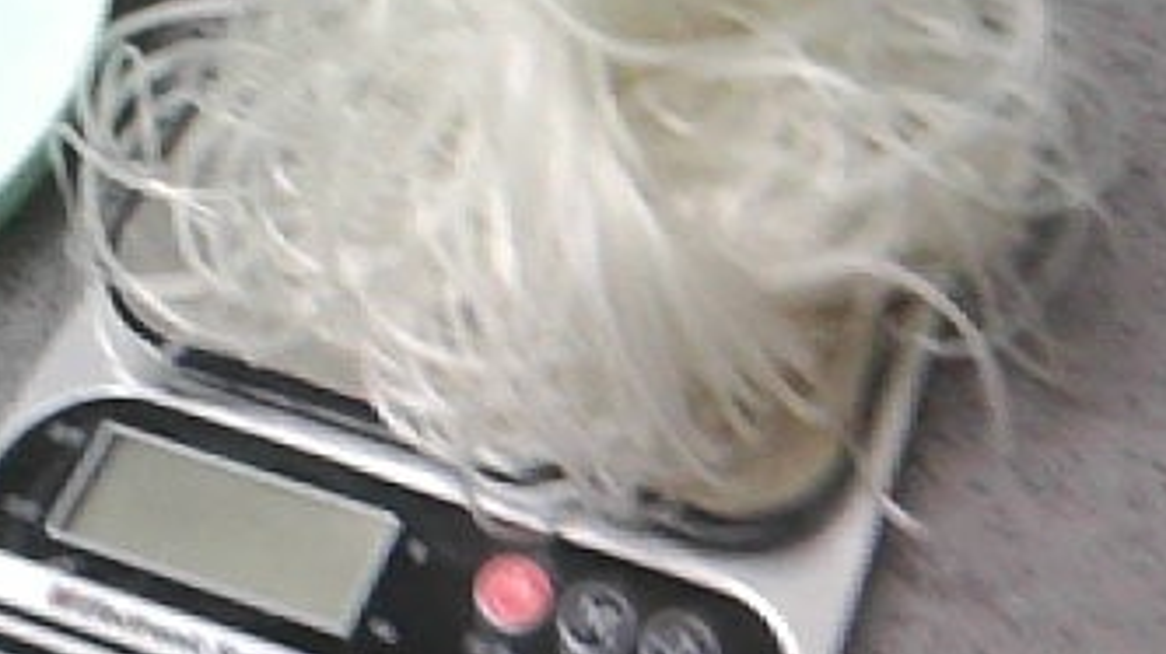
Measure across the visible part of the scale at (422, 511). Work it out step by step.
True size ~ 14.8 cm
Edge pixels: (27, 389), (843, 641)
Size in pixels = sqrt((843 - 27)**2 + (641 - 389)**2) = 854 px
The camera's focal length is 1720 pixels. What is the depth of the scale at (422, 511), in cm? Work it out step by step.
Distance from the camera = focal length * true size / size in pixels = 1720 * 14.8 / 854 = 29.8 cm
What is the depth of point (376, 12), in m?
0.256
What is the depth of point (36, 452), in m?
0.296
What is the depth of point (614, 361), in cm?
24.8
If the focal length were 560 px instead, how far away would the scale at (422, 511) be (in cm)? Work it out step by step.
Distance from the camera = focal length * true size / size in pixels = 560 * 14.8 / 854 = 9.7 cm
